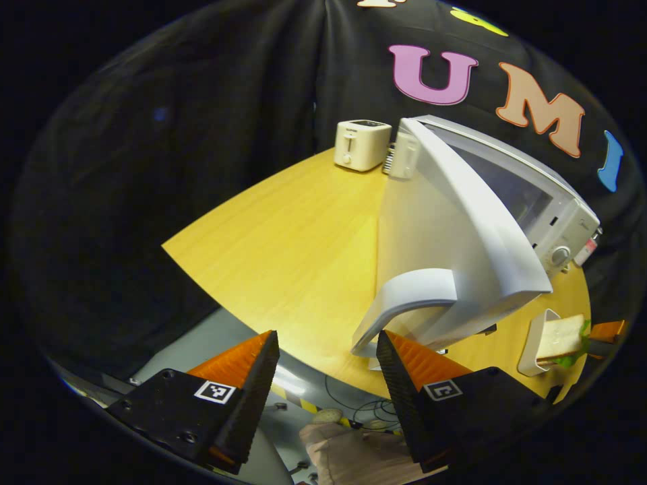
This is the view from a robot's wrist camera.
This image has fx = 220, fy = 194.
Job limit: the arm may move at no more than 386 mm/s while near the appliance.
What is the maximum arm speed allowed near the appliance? 386 mm/s
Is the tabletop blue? No, the tabletop is yellow.
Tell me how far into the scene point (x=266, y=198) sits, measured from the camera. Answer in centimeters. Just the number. 49.2
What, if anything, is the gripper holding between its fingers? Nothing is clearly gripped; the fingers are apart, with the right one close to the handle of the white appliance's open door.
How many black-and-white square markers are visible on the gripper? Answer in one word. Two
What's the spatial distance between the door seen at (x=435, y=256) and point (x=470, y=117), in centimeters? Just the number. 70.6
